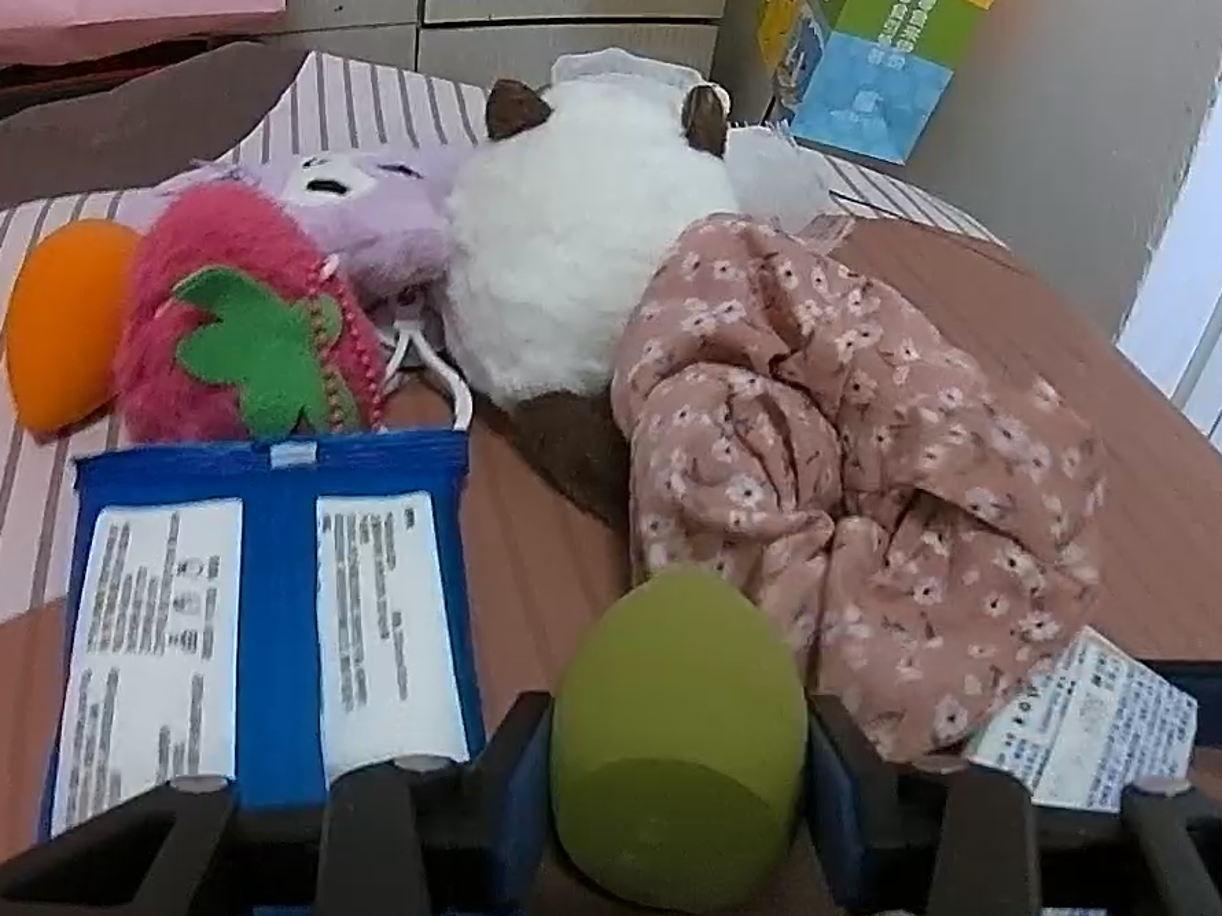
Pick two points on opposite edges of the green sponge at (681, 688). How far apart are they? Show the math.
Physical size ≈ 5.2 cm
Edges: (668, 911), (689, 567)
Apparent size = √((689 − 668)² + (911 − 567)²) = 345 px
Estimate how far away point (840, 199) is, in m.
0.382
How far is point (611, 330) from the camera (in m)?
0.215
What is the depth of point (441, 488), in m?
0.197
